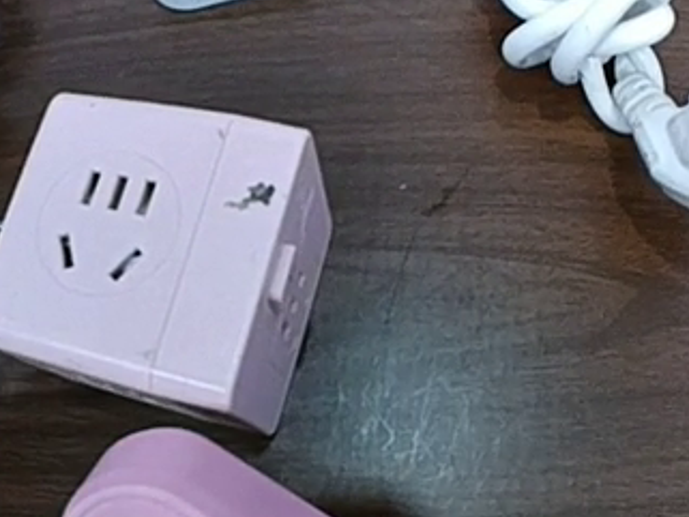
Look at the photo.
The depth of the spot at <391, 458> is 17.9 cm.
Looking at the spot at <398, 114> and the spot at <451, 425>, what sits nearer the lens is the spot at <451, 425>.
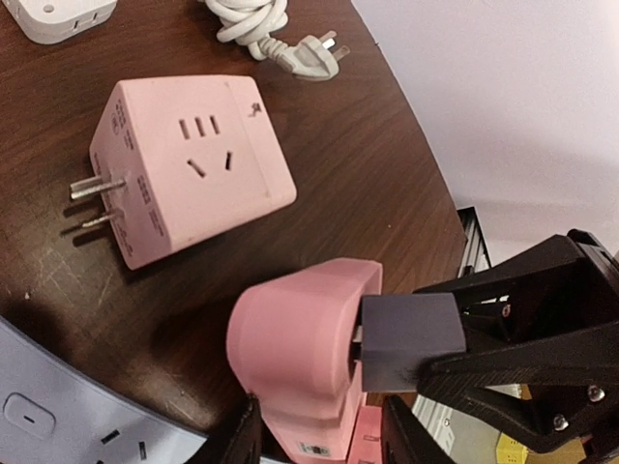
The depth of the spot at <134, 312> is 12.6 cm.
Looking at the spot at <166, 46> and the spot at <62, 128>, what sits nearer the lens is the spot at <62, 128>.
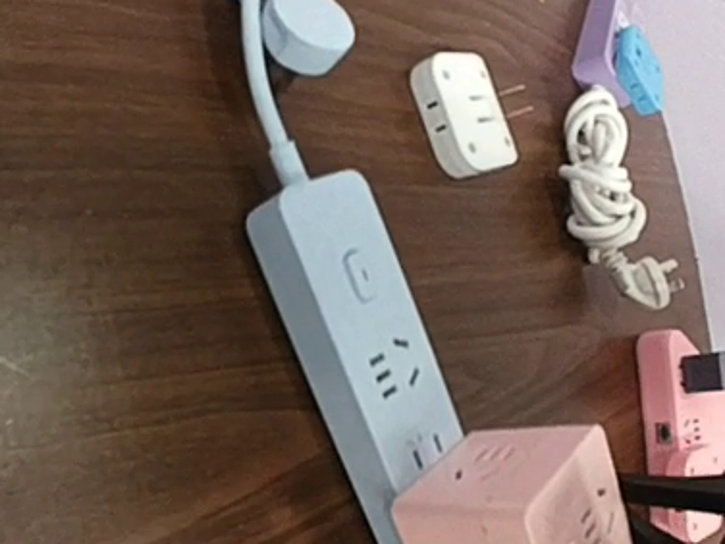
The depth of the spot at <502, 298> is 33.9 cm.
Looking at the spot at <340, 363> and the spot at <587, 263>, what sits nearer the lens is the spot at <340, 363>.
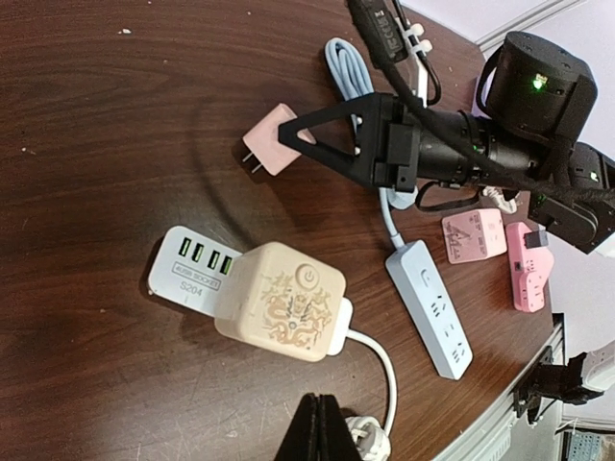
The depth of the spot at <237, 266> is 19.9 cm.
Looking at the spot at <271, 97> and the spot at <151, 176>, what sits nearer the lens is the spot at <151, 176>.
